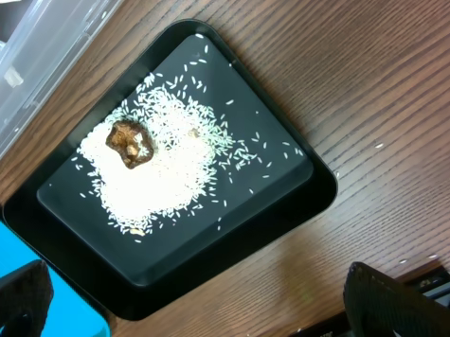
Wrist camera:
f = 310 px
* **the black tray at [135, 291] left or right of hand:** left
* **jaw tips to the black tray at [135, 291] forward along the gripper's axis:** 195 millimetres
